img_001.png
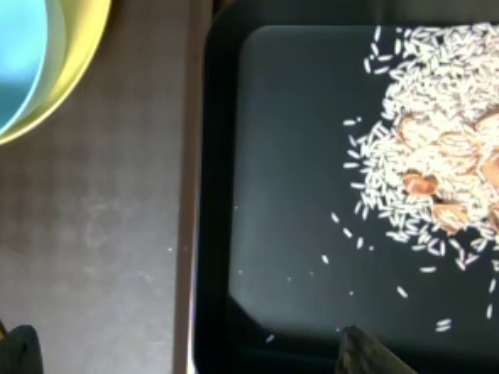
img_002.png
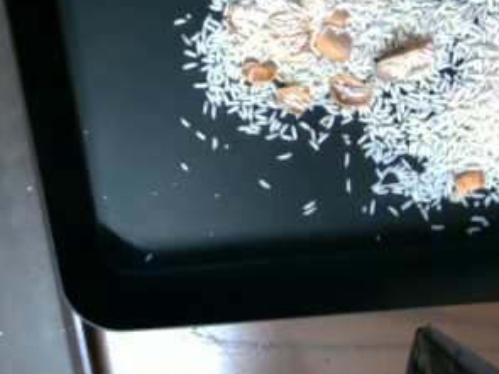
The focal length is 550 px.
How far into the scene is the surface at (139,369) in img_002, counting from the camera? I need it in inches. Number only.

12

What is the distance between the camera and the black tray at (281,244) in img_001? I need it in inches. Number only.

11

